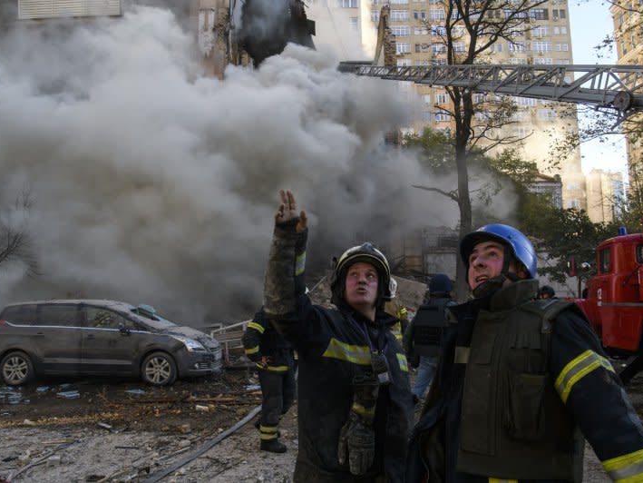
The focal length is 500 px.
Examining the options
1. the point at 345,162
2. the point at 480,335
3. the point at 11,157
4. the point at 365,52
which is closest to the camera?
the point at 480,335

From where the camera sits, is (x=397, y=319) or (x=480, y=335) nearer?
(x=480, y=335)

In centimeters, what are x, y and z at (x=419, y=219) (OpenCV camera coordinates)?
(449, -102, 2304)

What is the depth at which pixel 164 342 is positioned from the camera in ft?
27.6

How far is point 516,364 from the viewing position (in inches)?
59.5

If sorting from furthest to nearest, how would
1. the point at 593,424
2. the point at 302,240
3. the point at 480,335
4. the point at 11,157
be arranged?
1. the point at 11,157
2. the point at 302,240
3. the point at 480,335
4. the point at 593,424

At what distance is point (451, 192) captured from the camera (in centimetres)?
1517

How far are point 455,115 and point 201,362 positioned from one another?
34.5 ft

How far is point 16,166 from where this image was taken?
1366cm

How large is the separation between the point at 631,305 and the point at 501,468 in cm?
648

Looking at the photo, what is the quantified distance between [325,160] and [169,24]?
6217mm

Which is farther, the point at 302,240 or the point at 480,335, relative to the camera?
the point at 302,240

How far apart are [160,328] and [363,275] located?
704cm

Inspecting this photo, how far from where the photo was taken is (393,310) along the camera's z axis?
5.21 metres

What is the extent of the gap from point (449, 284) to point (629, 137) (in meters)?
16.2

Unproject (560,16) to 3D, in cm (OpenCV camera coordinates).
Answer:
(3315, -3107, 6930)

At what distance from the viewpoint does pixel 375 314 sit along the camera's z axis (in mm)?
2429

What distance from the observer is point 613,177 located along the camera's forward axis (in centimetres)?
6959

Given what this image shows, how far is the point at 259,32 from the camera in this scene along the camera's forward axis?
19670 millimetres

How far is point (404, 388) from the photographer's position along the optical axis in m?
2.27

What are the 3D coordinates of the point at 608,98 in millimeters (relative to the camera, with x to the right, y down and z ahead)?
(5711, -2846, 9965)

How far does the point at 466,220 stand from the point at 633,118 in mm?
9245

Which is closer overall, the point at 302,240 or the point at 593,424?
the point at 593,424
